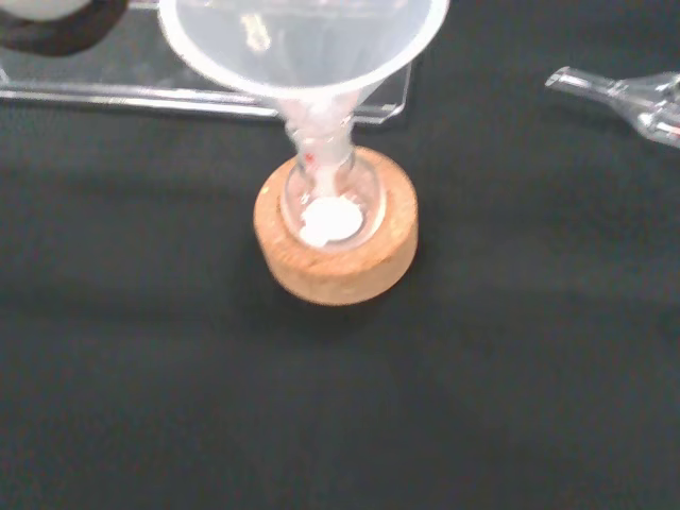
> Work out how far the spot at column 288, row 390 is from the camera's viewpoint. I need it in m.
About 0.295 metres
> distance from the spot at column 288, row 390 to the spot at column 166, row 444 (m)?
About 0.057 metres
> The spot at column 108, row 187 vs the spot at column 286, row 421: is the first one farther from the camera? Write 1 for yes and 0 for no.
1
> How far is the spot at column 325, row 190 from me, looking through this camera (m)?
About 0.288 metres
